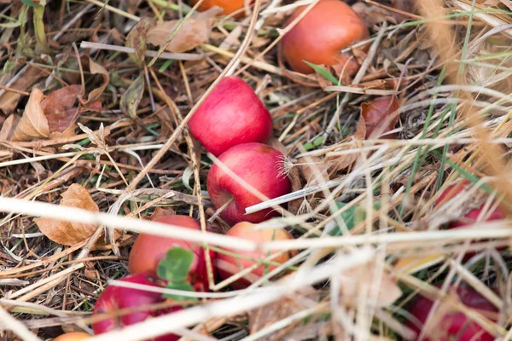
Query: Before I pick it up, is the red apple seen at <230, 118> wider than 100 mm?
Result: No.
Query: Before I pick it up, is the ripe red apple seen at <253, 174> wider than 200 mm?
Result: No.
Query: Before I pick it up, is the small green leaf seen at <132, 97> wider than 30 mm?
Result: No.
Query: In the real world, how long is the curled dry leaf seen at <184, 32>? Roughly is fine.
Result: 71 mm.
